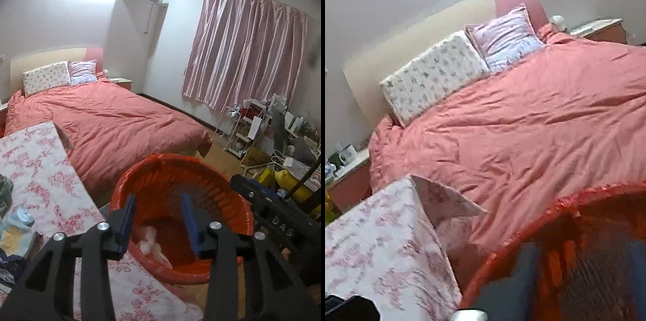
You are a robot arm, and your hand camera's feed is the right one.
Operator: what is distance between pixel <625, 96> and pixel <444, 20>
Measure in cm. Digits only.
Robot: 167.1
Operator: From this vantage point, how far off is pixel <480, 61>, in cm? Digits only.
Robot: 228.1
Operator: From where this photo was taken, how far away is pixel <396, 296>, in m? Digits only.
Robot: 0.327
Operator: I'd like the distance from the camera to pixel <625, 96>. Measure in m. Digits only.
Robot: 1.085
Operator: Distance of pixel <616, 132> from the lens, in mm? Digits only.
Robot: 899
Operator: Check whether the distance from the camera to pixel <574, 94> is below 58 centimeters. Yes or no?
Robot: no
